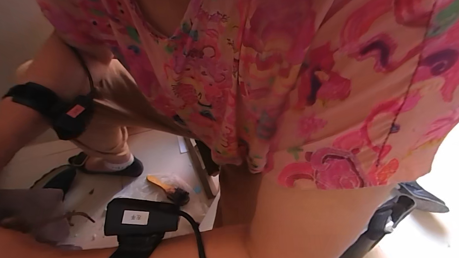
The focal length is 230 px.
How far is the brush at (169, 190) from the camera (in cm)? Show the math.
Edge pixels: (146, 177), (188, 201)
True size across the line of sight: about 16.5 cm
Apparent size = sqrt((188 - 146)^2 + (201 - 177)^2) = 48 px
Distance from the camera = focal length * true size / apparent size = 230 * 16.5 / 48 = 79.1 cm
